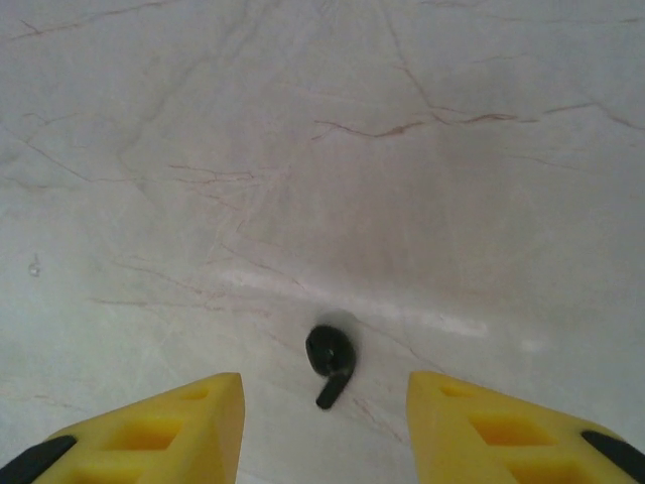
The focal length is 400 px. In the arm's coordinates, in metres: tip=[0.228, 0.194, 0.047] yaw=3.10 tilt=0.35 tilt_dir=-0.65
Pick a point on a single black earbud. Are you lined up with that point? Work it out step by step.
Single black earbud: at (331, 361)
Going straight down, the gripper lands at: (356, 323)
Offset right in the picture ≈ -0.007 m
Offset up in the picture ≈ -0.009 m
Picture right, in the arm's axes = (cos(yaw), sin(yaw)) = (cos(3.10), sin(3.10)) = (-0.999, 0.042)
Picture up, in the arm's axes = (-sin(yaw), cos(yaw)) = (-0.042, -0.999)
Move = offset right × picture right + offset up × picture up = -0.007 × (-0.999, 0.042) + (-0.009) × (-0.042, -0.999) = (0.007, 0.009) m
Target = tip + move = (0.228, 0.194) + (0.007, 0.009) = (0.235, 0.203) m
Distance to move = √(0.007² + 0.009²) = 0.011 m
Lined up (within 0.02 m)? 0.011 < 0.02, so yes
